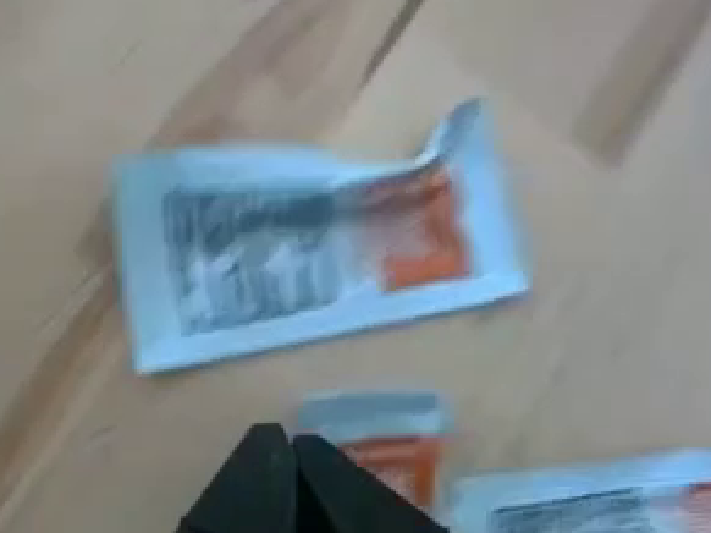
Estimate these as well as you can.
depth to the point at [565, 380] ... 13.6 cm
depth to the point at [333, 399] ... 12.5 cm
distance from camera to the point at [98, 218] ... 11.9 cm
deeper of the point at [568, 404] and the point at [91, 421] ... The point at [568, 404]
camera range to the point at [186, 91] ... 12.6 cm
the point at [318, 55] distance to camera ... 13.3 cm
